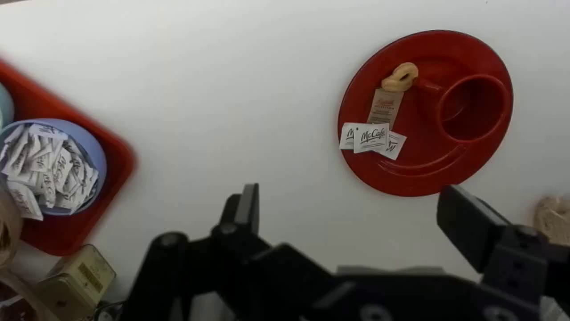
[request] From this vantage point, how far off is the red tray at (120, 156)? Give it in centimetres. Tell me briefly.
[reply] The red tray at (120, 156) lies at roughly 52.5 centimetres from the camera.
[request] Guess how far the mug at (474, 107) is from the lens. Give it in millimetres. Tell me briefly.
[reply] The mug at (474, 107) is at a depth of 486 millimetres.
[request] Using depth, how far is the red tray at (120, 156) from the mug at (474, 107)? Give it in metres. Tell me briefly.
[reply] The straight-line distance between the red tray at (120, 156) and the mug at (474, 107) is 0.554 metres.
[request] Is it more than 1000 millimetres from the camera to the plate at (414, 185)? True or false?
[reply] False
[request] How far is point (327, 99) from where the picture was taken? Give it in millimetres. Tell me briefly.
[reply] Looking through the camera, point (327, 99) is about 497 millimetres away.
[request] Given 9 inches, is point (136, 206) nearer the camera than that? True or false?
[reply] False
